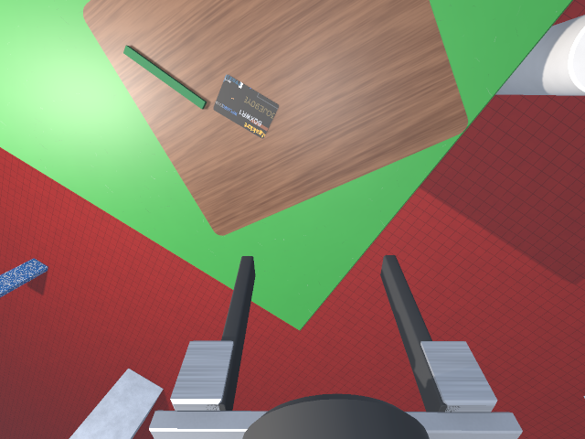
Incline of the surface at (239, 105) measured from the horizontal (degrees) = 0
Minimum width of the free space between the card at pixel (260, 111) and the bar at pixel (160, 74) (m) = 0.012
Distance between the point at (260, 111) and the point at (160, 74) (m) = 0.154
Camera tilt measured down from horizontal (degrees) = 65
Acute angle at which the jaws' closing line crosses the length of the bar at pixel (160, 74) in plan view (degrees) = 34
